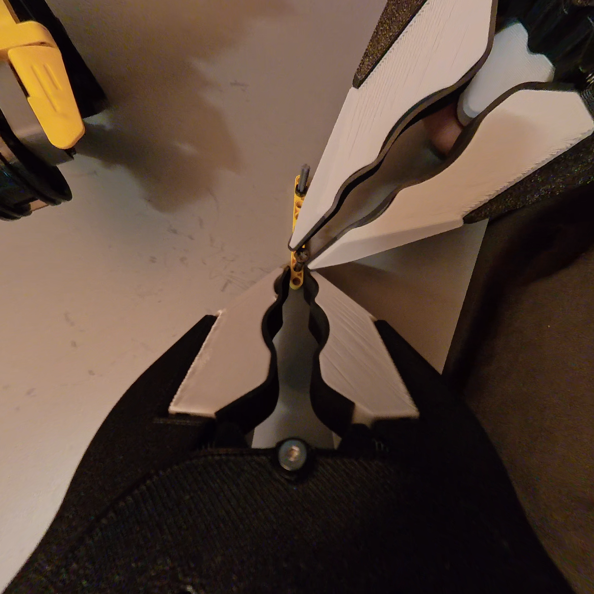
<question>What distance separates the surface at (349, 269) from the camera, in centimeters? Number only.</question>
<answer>15.9</answer>
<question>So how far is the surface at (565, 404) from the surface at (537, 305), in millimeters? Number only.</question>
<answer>52</answer>
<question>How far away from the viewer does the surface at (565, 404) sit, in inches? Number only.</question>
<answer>4.7</answer>
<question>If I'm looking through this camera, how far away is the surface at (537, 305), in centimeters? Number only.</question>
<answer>14.0</answer>
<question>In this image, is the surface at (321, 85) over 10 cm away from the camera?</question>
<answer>yes</answer>
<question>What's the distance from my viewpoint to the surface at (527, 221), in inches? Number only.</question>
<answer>6.6</answer>
